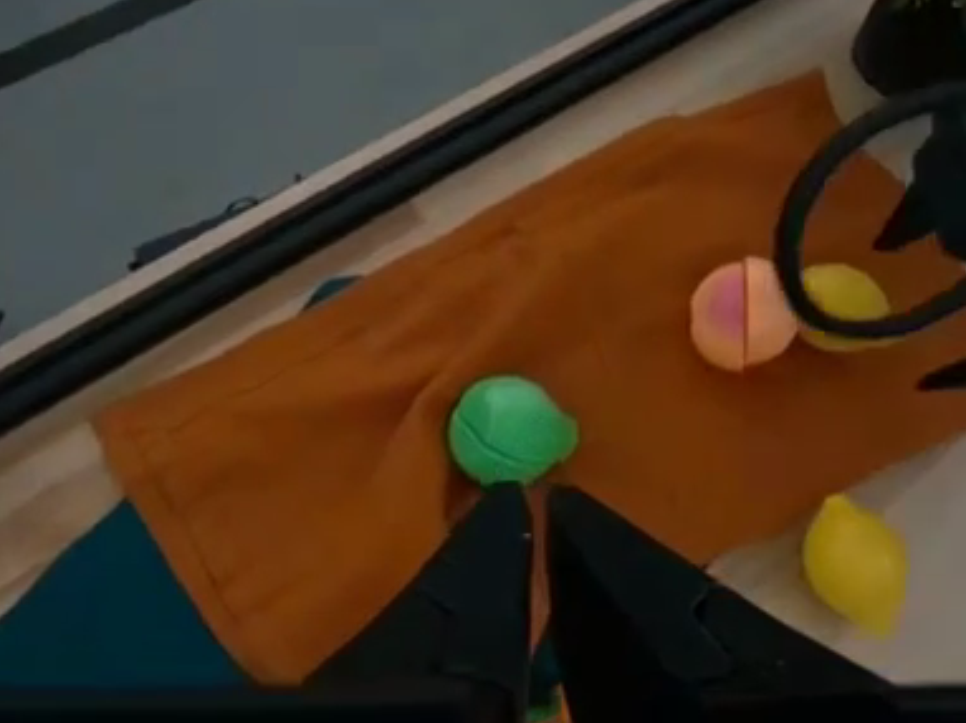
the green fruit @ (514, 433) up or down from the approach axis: Down.
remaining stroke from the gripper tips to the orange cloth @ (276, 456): 10 inches.
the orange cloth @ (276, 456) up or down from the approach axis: Down.
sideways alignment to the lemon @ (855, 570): 6 inches to the right.
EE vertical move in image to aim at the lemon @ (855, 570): Down.
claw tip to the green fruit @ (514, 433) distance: 10 inches.
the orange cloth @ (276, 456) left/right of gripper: Left.
